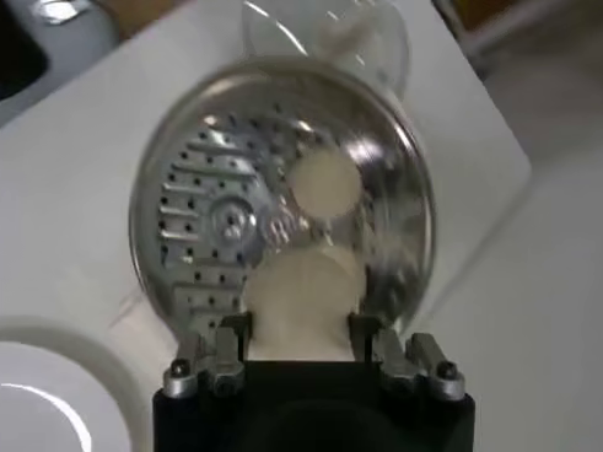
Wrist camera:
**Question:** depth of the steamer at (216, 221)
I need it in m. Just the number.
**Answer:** 0.393

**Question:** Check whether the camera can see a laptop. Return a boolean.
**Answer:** false

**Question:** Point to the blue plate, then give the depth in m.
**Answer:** can't see any blue plate

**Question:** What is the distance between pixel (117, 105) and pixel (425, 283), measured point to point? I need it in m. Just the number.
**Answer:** 0.425

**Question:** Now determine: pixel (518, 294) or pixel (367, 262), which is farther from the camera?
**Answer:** pixel (518, 294)

